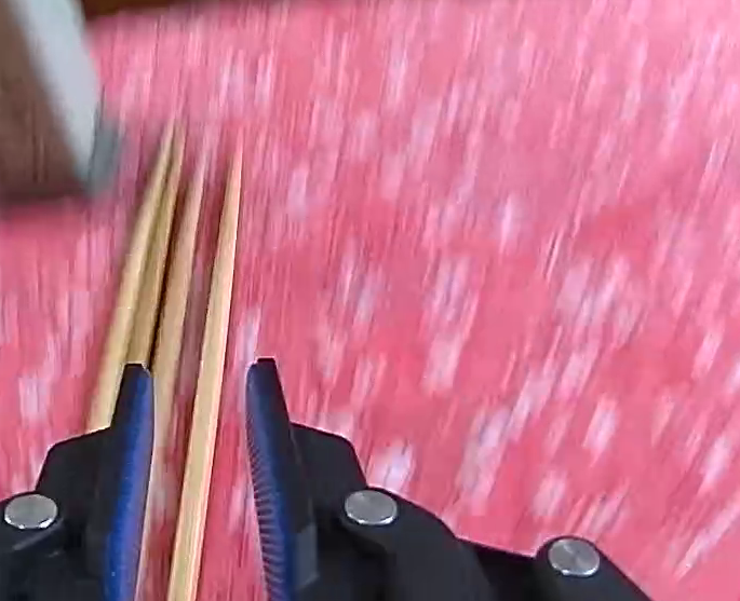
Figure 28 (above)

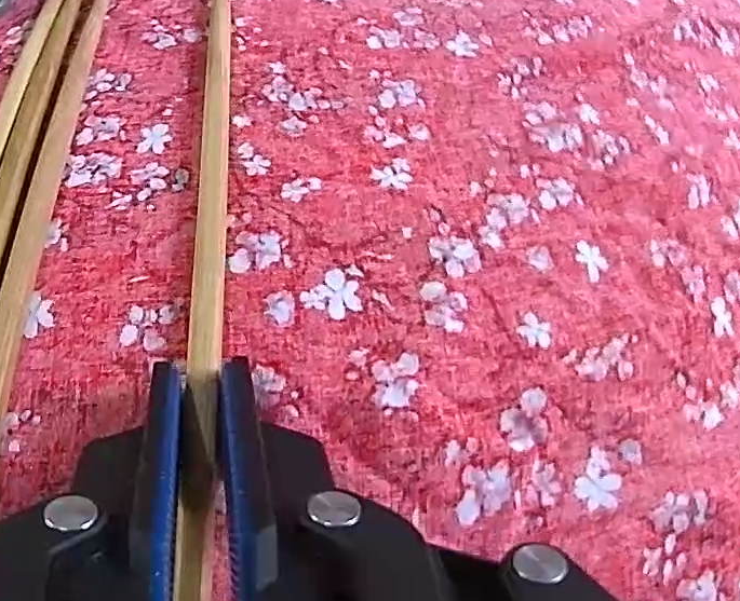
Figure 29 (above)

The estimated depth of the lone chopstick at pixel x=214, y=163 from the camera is 16.1 cm.
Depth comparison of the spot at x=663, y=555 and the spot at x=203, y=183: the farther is the spot at x=203, y=183.
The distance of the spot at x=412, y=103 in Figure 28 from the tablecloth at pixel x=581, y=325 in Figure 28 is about 13.1 cm.
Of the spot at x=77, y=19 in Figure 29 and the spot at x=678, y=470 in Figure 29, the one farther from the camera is the spot at x=77, y=19 in Figure 29.
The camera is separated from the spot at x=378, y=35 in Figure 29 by 20.6 cm.
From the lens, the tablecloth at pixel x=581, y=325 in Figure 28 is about 22.0 cm away.
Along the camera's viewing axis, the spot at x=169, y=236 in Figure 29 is 15.0 cm out.
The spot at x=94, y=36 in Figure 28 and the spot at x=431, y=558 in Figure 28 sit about 34.8 cm from each other.
